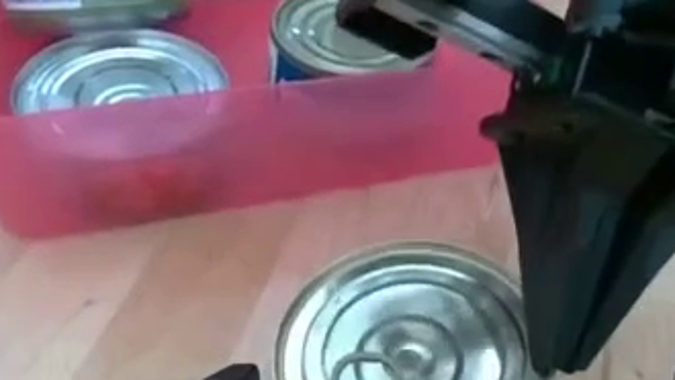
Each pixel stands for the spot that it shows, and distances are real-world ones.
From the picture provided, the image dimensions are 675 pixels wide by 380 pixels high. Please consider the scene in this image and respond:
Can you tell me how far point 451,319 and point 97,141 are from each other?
140mm

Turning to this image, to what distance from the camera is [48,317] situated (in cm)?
25.1

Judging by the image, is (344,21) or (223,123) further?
(223,123)

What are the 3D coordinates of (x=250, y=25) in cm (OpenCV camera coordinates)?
(-4.7, -9.1, 39.0)

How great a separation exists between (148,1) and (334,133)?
4.39 inches

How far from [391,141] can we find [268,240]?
6.8 cm

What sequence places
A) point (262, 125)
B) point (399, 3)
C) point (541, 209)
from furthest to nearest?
1. point (262, 125)
2. point (541, 209)
3. point (399, 3)

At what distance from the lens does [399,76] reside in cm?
26.4

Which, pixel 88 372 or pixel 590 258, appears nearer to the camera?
pixel 590 258

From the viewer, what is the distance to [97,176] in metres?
0.26

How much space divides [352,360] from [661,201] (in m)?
0.10

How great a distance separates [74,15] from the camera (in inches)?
12.14

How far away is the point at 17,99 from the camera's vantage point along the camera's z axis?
28.3cm

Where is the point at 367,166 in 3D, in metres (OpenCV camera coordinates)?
(0.014, -0.010, 0.300)

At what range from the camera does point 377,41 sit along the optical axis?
20.7cm

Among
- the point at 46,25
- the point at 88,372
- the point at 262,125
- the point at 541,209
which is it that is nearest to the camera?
the point at 541,209

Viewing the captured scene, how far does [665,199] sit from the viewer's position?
0.591ft

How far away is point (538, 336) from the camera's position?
18.9 centimetres

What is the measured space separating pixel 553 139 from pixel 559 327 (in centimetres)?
5.5

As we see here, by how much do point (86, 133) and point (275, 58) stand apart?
102 millimetres

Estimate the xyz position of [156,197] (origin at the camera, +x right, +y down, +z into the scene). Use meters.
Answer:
(-0.072, 0.004, 0.277)

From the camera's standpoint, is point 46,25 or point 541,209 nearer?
point 541,209

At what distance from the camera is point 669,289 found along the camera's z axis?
27.9 cm
